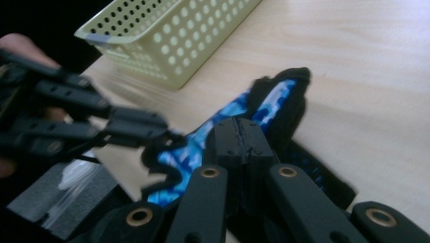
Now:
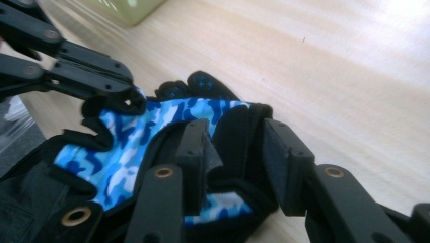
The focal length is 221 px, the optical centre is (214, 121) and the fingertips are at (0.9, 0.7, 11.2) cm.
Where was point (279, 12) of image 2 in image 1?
[297, 57]
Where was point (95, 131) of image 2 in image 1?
[163, 173]
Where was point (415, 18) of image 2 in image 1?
[417, 41]
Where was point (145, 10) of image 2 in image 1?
[188, 75]
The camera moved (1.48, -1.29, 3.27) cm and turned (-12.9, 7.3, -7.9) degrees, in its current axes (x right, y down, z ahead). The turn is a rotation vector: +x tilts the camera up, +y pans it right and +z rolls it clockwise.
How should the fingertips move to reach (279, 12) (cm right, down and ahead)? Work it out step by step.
Same point in image 1: (297, 57)
Lens distortion: small
With the camera's turn undone = (297, 57) rotated by (12.9, -7.3, 7.9) degrees = (284, 14)
Parallax in x = 284 - 279 = 5 px, too small to triangulate
Estimated depth ~ 19.1 cm
Right of the camera = (x - centre x) * depth / focal length = (279 - 214) * 19.1 / 221 = 5.6 cm
Down from the camera = (y - centre y) * depth / focal length = (12 - 121) * 19.1 / 221 = -9.4 cm
From the fingertips = (right, down, depth) - fingertips = (5.6, -9.4, 19.1) - (0.9, 0.7, 11.2) = (4.7, -10.1, 7.9) cm
Would closing now pinch that exact spot? no
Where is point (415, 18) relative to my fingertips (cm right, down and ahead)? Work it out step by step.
Same point in image 1: (417, 41)
Lens distortion: small
With the camera's turn undone = (417, 41) rotated by (12.9, -7.3, 7.9) degrees = (398, 19)
Parallax in x = 398 - 415 = -17 px
Pixels from centre = 398 - 214 = 184 px
Depth = (focal length * move right - pixels from centre * move ahead) / parallax = (221 * 1.48 - 184 * 3.27) / (-17) = (327.08 - 601.68) / (-17) = -274.6 / (-17) = 16.2 cm
Right of the camera = (x - centre x) * depth / focal length = (415 - 214) * 16.2 / 221 = 14.7 cm
Down from the camera = (y - centre y) * depth / focal length = (18 - 121) * 16.2 / 221 = -7.6 cm
From the fingertips = (right, down, depth) - fingertips = (14.7, -7.6, 16.2) - (0.9, 0.7, 11.2) = (13.8, -8.3, 5.0) cm
Would closing now pinch that exact spot? no
